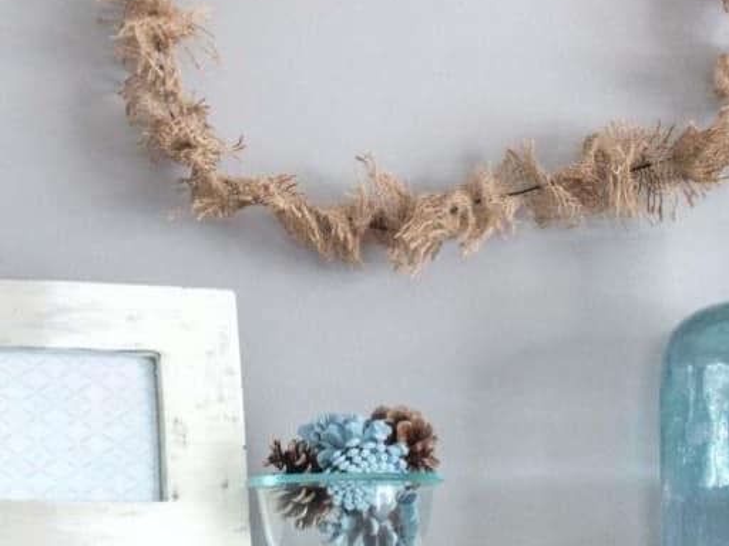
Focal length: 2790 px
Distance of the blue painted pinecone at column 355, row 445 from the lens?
Around 1.66 m.
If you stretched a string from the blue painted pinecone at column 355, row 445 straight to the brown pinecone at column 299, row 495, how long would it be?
Around 0.04 m.
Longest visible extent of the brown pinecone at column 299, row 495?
Around 0.06 m.
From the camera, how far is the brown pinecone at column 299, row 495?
Around 1.66 m.
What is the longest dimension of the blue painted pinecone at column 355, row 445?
Around 0.07 m.
